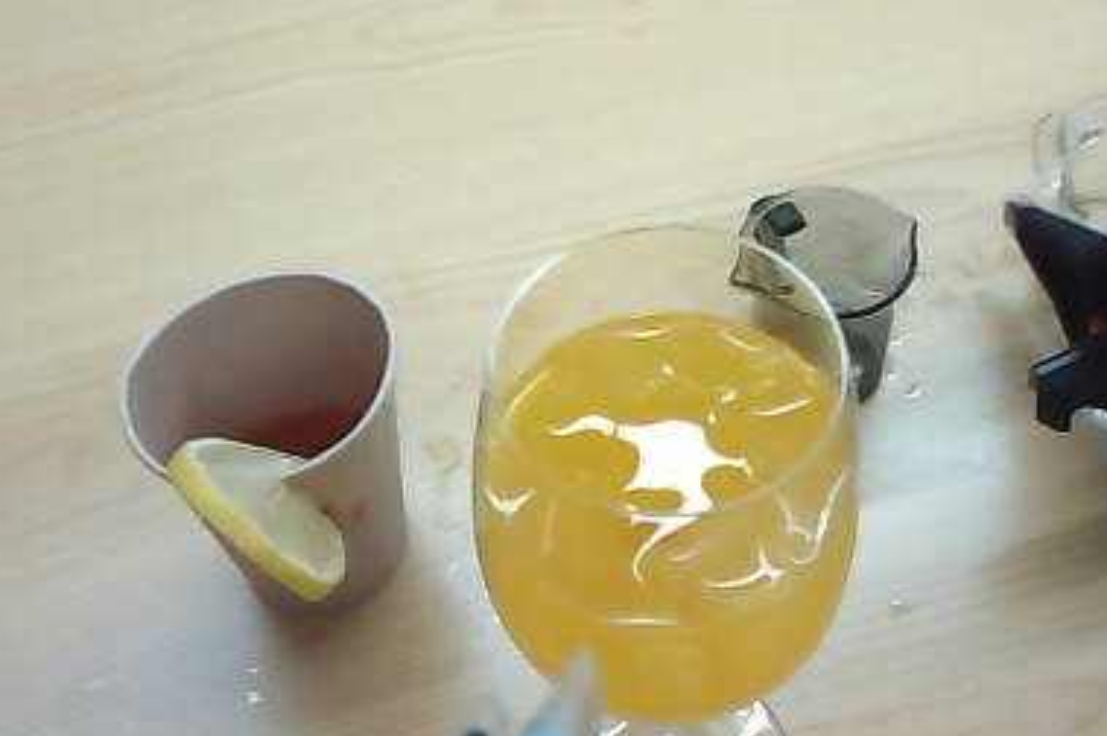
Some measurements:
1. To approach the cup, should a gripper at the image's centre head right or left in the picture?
left
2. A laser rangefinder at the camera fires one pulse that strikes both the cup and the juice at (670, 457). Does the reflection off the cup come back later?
yes
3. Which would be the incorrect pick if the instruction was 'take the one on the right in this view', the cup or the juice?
the cup
